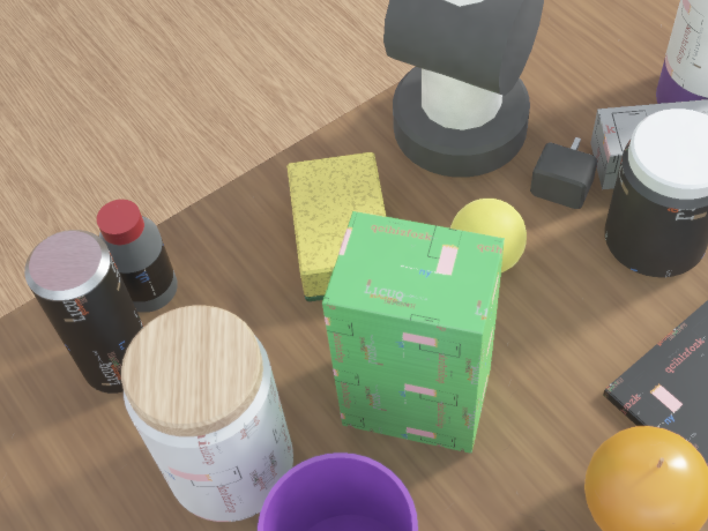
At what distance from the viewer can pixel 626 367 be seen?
2.364 ft

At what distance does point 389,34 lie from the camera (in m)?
0.744

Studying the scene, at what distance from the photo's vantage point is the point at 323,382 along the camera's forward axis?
0.729 metres

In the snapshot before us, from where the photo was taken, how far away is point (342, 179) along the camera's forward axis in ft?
2.559

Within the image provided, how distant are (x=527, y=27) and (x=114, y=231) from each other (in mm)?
327

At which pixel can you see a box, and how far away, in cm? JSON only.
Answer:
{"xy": [412, 328], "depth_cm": 57.1}

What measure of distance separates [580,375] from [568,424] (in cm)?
3.9

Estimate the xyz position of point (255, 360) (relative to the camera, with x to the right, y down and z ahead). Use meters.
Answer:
(-0.055, 0.054, 0.576)

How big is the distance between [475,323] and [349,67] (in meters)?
1.635

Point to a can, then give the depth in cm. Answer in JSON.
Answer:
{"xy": [84, 304], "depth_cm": 63.4}

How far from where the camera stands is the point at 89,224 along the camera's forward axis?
1.944 meters

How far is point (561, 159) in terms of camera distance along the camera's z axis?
78.6cm

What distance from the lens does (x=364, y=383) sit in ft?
2.117

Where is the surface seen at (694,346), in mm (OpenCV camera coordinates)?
(240, 57, 716)

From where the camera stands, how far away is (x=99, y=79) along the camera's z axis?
215.6 cm

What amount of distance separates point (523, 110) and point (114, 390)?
15.00 inches
